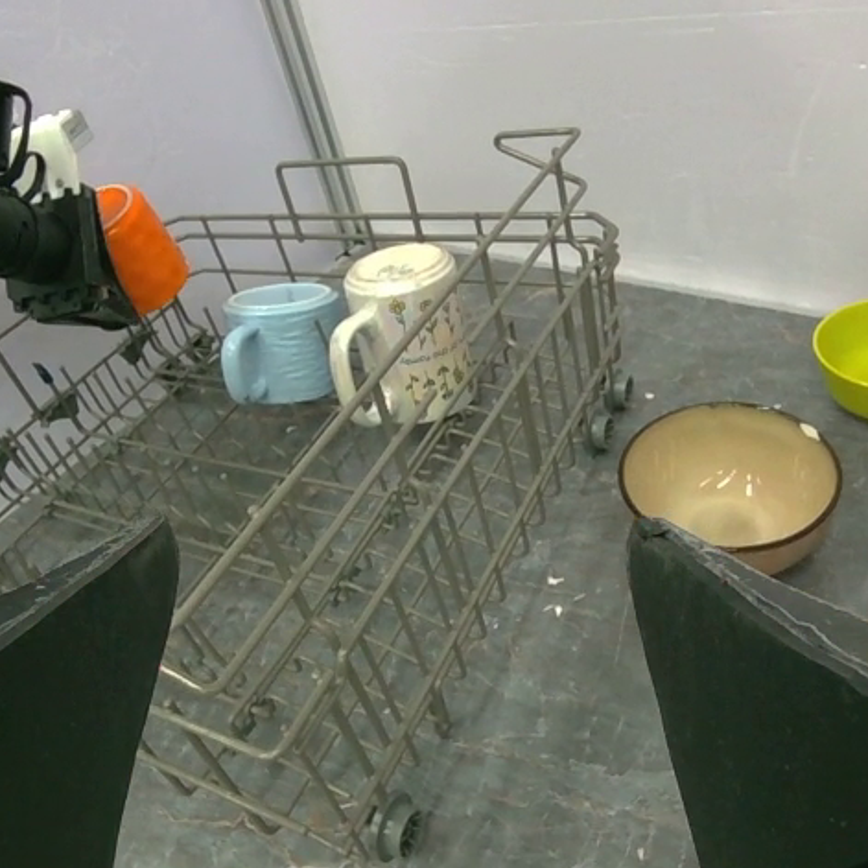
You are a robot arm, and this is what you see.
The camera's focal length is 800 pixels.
Along the camera's left-right direction, which way would the white patterned mug at [398, 281] have to move to get farther from the orange mug at [144, 249]: left or right?

Right.

In a mirrored copy of this image, which would be further left, the white patterned mug at [398, 281] or the orange mug at [144, 249]?

The white patterned mug.

